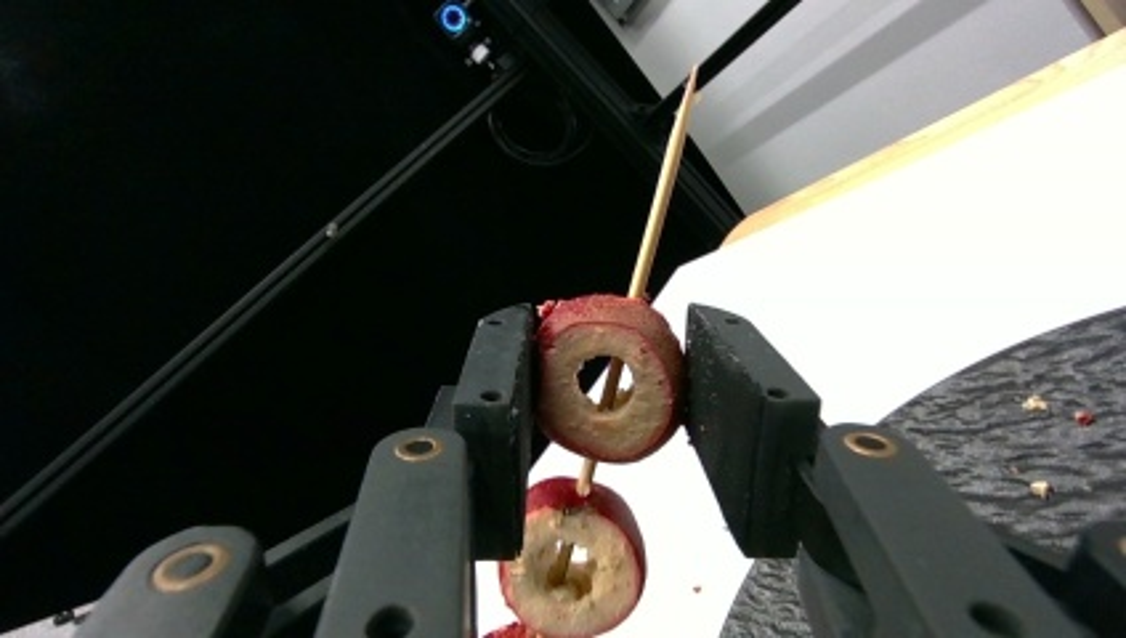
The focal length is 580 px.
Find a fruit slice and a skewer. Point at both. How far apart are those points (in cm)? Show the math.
Fruit slice: pixel (596, 325), depth: about 8.5 cm
Skewer: pixel (561, 570), depth: about 11.0 cm
Difference in the image plane: about 4.7 cm
Depth difference = 11.0 - 8.5 = 2.5 cm
Distance = sqrt(difference in the image plane^2 + depth difference^2) = sqrt(4.7^2 + 2.5^2) = 5.3 cm
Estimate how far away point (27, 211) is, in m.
1.053
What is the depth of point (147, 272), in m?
1.110
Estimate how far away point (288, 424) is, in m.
1.183
